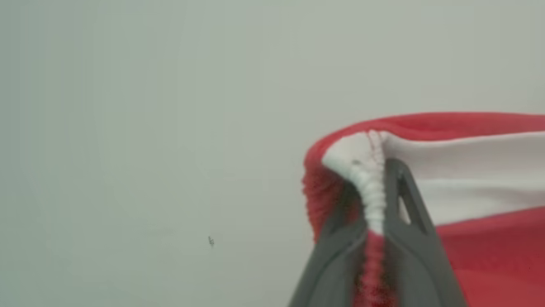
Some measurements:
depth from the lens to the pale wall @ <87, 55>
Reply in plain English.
32 centimetres.
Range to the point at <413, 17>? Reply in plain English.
About 37 centimetres.
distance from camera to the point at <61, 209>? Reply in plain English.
About 33 centimetres from the camera.
